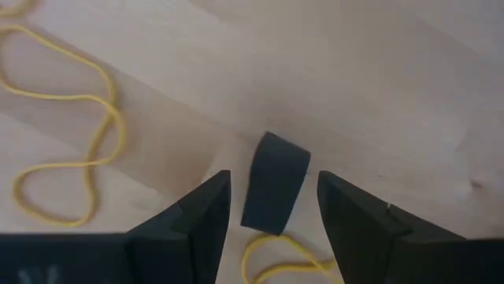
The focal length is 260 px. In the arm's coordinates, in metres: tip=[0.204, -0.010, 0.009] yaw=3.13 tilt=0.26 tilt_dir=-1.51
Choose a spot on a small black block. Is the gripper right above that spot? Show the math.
Small black block: pixel (280, 162)
Going straight down, the gripper lands at: (273, 174)
Error right in the picture ≈ 0.004 m
Error up in the picture ≈ 0.005 m
Picture right, in the arm's axes = (cos(yaw), sin(yaw)) = (cos(3.13), sin(3.13)) = (-1.000, 0.012)
Picture up, in the arm's axes = (-sin(yaw), cos(yaw)) = (-0.012, -1.000)
Move = error right × picture right + error up × picture up = 0.004 × (-1.000, 0.012) + 0.005 × (-0.012, -1.000) = (-0.004, -0.005) m
Goal = tip + move = (0.204, -0.010) + (-0.004, -0.005) = (0.200, -0.015) m
Length of the move = √((-0.004)² + (-0.005)²) = 0.006 m
Lined up (within 0.02 m)? 0.006 < 0.02, so yes
